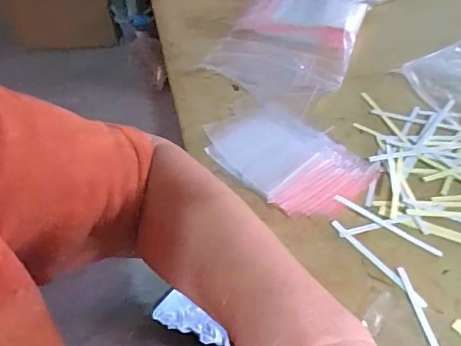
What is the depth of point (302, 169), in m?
0.44
